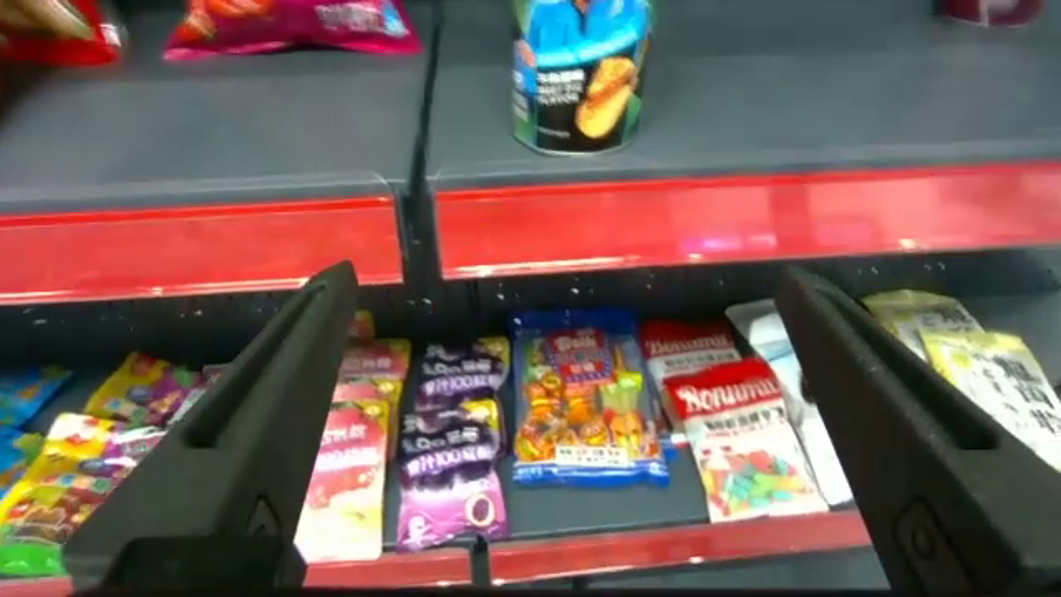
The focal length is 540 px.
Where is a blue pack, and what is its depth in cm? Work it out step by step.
Position in the image: (587, 440)
Endpoints: (518, 399), (649, 397)
Size in pixels = sqrt((649 - 518)^2 + (399 - 397)^2) = 131 px
Physical size: about 15.0 cm
Distance from the camera = focal length * physical size / size in pixels = 540 * 15.0 / 131 = 61.8 cm
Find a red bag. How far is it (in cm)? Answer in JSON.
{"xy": [53, 33], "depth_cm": 35.8}
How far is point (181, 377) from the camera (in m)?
0.67
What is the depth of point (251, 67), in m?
0.36
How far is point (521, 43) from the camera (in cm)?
23.9
